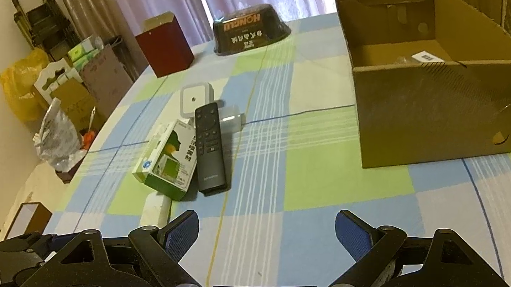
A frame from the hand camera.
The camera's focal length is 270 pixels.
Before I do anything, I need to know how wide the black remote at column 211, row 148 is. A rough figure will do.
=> 4 centimeters
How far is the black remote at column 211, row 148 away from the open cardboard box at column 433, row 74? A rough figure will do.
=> 29 centimeters
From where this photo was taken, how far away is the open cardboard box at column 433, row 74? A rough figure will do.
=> 19 centimeters
